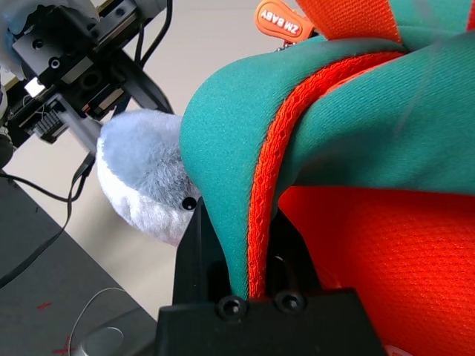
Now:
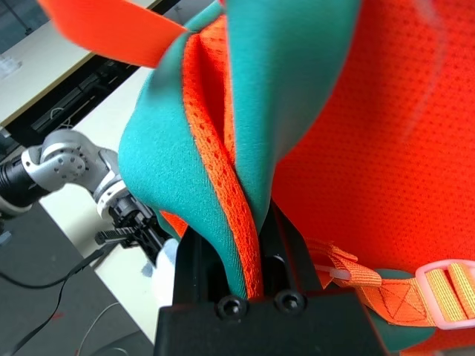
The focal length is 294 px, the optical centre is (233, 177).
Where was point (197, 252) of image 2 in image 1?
on the gripper
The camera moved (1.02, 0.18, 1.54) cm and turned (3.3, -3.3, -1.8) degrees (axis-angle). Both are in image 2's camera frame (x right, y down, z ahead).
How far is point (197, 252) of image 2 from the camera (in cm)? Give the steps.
Match in image 1: it moves with the camera, so can't triangulate
Estimated depth ≈ 8.6 cm
